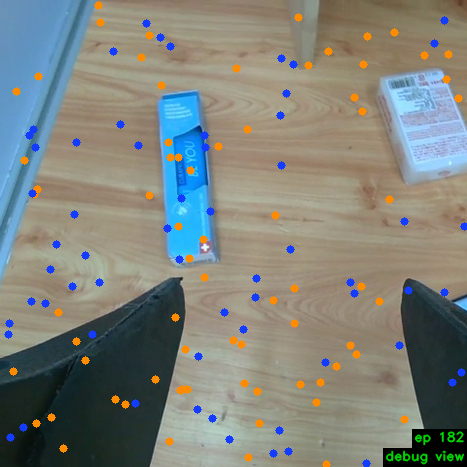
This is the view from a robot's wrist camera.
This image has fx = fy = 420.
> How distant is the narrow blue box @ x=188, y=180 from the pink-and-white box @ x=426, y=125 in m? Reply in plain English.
They're about 0.230 meters apart.
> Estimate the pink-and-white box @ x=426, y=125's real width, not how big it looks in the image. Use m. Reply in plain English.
It measures about 0.073 meters.
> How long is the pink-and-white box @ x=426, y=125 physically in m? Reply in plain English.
That's around 0.113 meters.
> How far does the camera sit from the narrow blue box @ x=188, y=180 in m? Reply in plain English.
About 0.376 meters.
